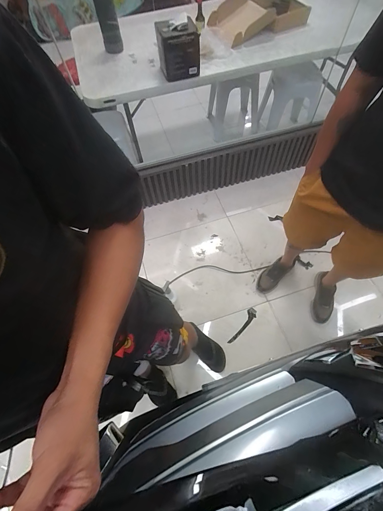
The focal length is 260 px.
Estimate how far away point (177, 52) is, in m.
1.076
